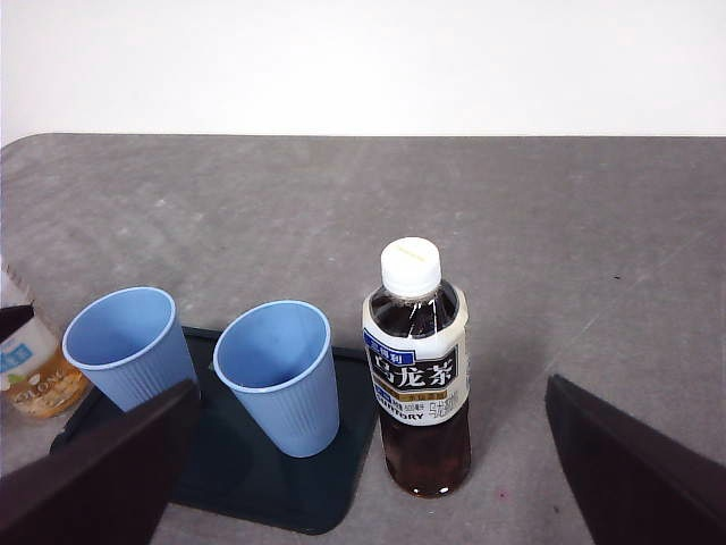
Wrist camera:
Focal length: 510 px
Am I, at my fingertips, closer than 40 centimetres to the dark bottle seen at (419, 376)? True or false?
true
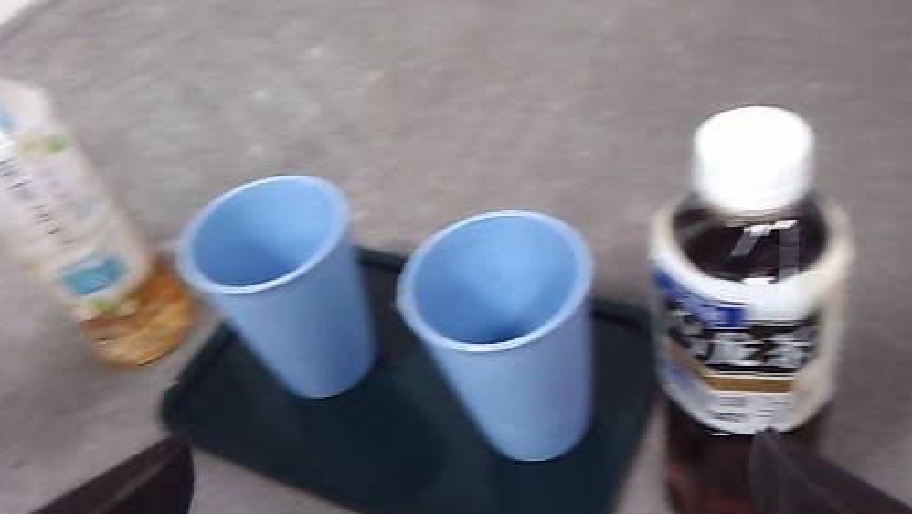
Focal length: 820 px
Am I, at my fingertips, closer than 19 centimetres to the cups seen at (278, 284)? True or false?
false
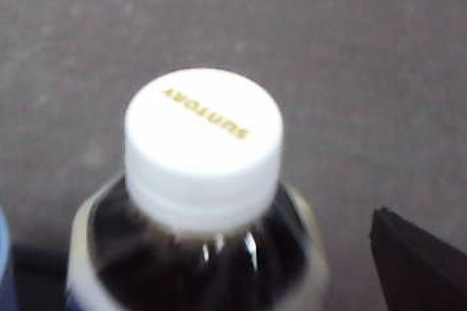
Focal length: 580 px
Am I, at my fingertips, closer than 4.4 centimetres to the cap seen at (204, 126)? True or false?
true
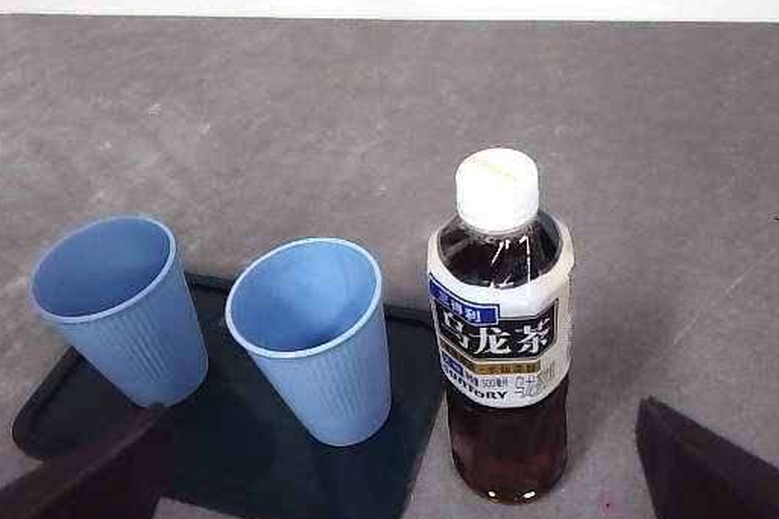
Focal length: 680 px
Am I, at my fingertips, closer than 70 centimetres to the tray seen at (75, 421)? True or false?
true
